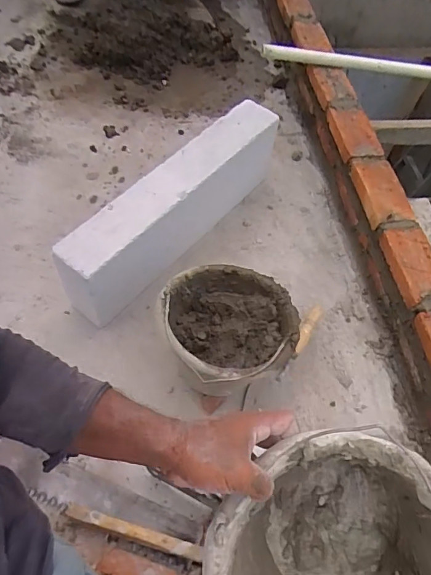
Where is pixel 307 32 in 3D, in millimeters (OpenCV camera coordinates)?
(269, -744, 1319)

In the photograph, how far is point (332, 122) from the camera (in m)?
1.17

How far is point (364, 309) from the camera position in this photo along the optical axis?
1.01 metres

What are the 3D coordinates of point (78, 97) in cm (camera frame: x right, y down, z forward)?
(-40.5, -56.2, 133.5)

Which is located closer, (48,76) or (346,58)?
(346,58)

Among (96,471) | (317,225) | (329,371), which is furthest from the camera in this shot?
(317,225)

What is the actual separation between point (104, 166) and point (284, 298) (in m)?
0.65

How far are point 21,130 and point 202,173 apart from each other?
2.068ft

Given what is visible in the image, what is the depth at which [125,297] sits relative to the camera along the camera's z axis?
3.086 ft

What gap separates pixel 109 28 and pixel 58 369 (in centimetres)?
132.0

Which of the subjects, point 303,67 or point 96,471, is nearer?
point 96,471

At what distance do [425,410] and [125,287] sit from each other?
62.9 cm

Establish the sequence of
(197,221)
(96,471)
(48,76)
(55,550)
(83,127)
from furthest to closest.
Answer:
(48,76) → (83,127) → (197,221) → (96,471) → (55,550)

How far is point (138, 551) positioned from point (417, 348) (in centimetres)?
62.2

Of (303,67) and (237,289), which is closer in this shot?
(237,289)

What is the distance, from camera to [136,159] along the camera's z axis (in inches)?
46.91

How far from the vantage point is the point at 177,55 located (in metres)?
1.40

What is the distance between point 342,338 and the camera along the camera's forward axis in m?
0.96

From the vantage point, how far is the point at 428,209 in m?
1.82

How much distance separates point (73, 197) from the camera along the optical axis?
112.8 cm

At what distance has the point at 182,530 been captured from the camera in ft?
2.42

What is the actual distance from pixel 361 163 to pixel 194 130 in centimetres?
48.6

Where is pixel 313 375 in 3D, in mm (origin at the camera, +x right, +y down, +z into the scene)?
(196, 176, 908)
